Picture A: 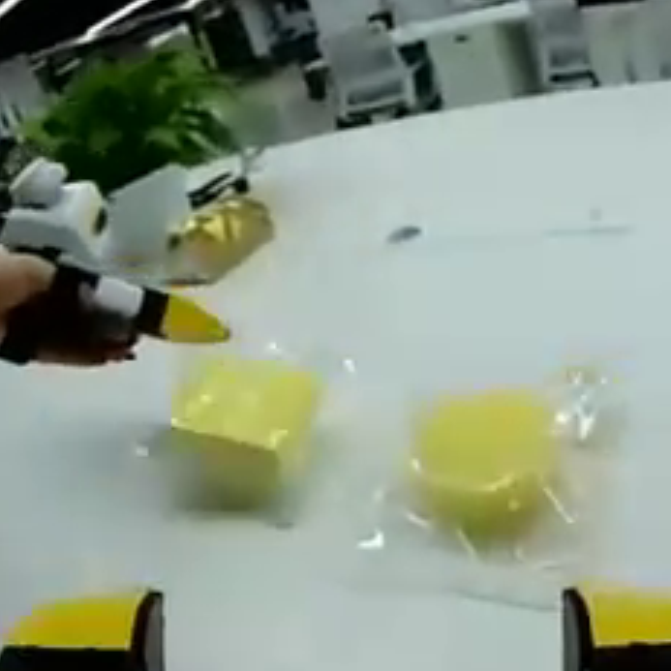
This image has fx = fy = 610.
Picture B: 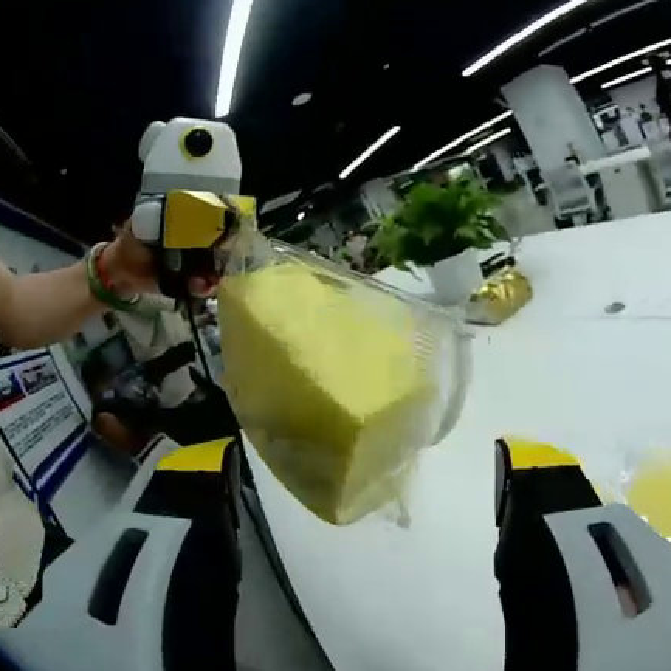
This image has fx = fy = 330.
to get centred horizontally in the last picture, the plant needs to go left.
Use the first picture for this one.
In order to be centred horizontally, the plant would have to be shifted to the right.
